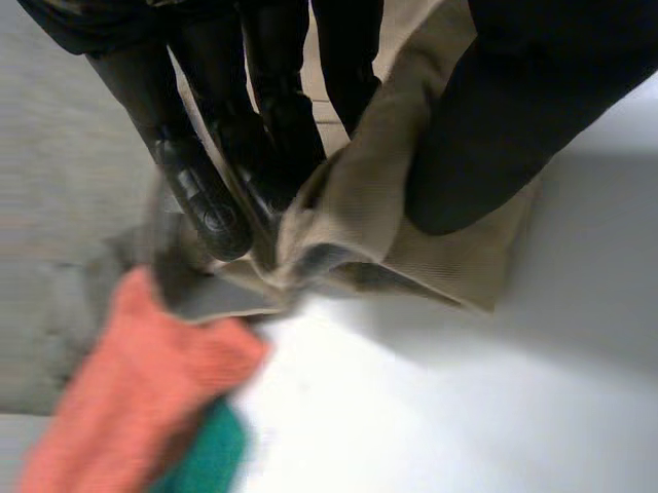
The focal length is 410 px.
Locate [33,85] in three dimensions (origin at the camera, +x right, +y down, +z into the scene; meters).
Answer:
(-0.442, -0.245, 0.596)

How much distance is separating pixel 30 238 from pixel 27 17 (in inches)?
12.72

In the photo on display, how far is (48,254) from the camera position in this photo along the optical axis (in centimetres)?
63.5

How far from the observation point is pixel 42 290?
0.64 metres

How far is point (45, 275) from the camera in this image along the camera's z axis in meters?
0.64

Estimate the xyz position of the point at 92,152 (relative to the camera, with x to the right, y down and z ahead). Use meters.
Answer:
(-0.384, -0.158, 0.647)

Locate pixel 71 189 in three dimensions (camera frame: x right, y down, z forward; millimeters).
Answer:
(-412, -97, 638)

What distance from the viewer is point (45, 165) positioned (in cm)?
61.6

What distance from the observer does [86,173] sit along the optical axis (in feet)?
2.12

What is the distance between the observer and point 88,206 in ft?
2.15

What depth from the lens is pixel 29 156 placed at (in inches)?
23.79

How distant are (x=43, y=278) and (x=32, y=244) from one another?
0.06 m

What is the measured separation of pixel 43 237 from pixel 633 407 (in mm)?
742

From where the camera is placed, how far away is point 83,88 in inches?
24.75

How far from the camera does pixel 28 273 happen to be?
0.62 metres

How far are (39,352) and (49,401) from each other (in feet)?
0.29

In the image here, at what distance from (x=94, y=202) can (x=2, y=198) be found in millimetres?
118

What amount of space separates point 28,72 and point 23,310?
361 millimetres
